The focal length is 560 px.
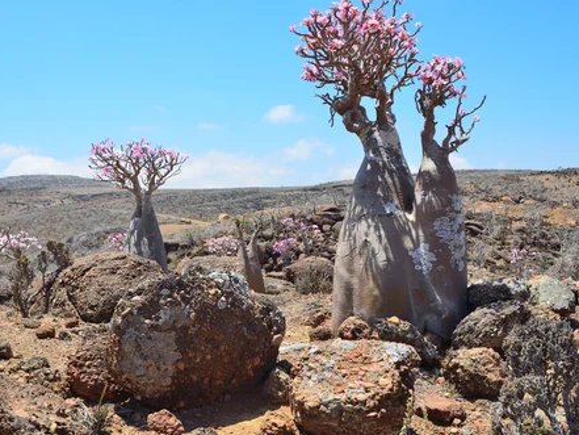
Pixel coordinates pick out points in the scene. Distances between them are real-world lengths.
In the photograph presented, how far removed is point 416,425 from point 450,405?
32 cm

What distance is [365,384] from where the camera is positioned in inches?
140

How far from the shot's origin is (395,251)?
17.9ft

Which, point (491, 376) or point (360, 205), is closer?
point (491, 376)

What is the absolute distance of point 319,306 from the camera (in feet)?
24.4

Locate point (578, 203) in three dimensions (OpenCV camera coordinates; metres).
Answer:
(12.84, -0.65, 25.84)

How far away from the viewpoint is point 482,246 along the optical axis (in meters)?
12.9

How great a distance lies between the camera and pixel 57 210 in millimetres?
41820

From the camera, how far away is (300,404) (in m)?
3.63

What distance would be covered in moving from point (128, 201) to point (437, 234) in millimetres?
45820

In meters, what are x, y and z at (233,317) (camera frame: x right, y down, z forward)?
(-0.43, 0.75, 4.19)

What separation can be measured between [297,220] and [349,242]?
344 inches

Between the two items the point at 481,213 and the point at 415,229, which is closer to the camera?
the point at 415,229

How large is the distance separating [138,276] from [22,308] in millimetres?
1917

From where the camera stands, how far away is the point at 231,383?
4212mm

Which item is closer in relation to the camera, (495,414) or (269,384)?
(495,414)

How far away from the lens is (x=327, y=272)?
380 inches

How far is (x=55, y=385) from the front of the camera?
4181mm

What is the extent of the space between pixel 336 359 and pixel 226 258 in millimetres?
7180

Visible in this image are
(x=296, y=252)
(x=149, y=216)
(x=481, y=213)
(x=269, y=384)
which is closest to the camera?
(x=269, y=384)

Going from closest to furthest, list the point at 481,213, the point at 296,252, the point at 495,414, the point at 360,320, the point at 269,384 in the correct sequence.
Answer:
the point at 495,414 → the point at 269,384 → the point at 360,320 → the point at 296,252 → the point at 481,213

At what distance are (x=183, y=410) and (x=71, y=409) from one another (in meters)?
0.77

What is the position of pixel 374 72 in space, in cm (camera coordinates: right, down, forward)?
(90, -154, 599)
